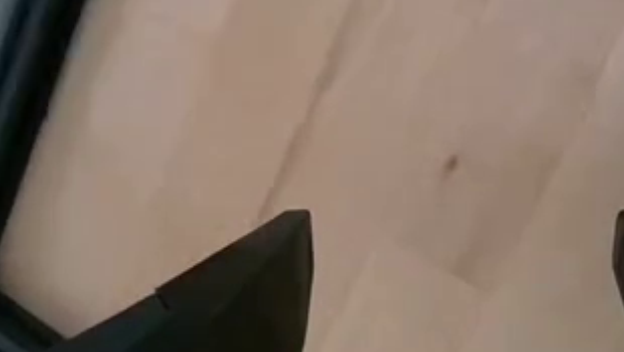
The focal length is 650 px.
Relative to the camera, the spot at (419, 77) sits at a depth of 23.3 cm.
Looking through the camera, the spot at (325, 139) is about 25.2 cm away.
The camera sees the spot at (387, 57) at a depth of 23.8 cm.
Seen from the camera, the spot at (220, 188) lies at a depth of 27.4 cm.
